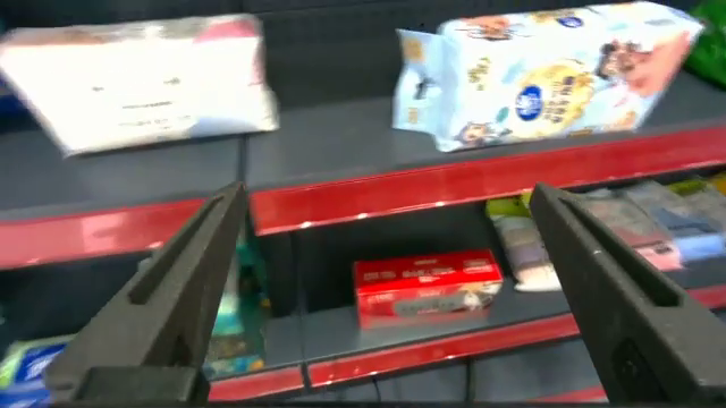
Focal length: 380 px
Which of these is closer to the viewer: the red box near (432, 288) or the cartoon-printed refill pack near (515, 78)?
Looks like the cartoon-printed refill pack.

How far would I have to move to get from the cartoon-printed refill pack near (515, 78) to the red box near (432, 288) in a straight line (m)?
About 0.365 m.

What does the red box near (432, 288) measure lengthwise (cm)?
Maybe 23.5 cm.

